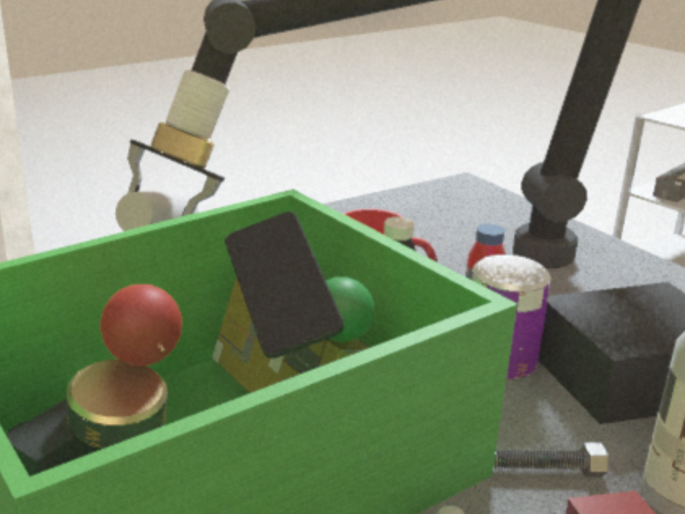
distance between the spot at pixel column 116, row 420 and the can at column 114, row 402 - 0.020 m
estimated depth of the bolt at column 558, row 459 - 0.736 m
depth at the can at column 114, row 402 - 0.657 m
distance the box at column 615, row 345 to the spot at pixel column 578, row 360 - 0.042 m
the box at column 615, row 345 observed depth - 0.804 m
